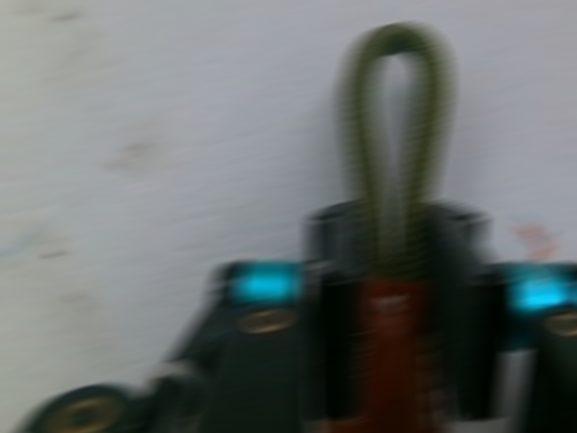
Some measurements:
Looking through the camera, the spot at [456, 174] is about 12.3 centimetres away.
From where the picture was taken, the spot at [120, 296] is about 12.7 centimetres away.
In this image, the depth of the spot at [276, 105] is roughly 13.8 centimetres.
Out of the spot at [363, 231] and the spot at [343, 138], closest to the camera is the spot at [363, 231].
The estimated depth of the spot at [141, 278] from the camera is 12.8 centimetres.
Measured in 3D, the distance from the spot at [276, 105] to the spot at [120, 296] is 6.5 centimetres.
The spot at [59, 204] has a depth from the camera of 13.8 centimetres.
